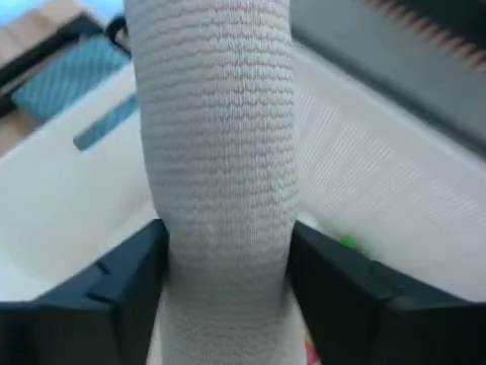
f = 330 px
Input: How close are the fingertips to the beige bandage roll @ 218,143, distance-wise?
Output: Approximately 3.8 cm
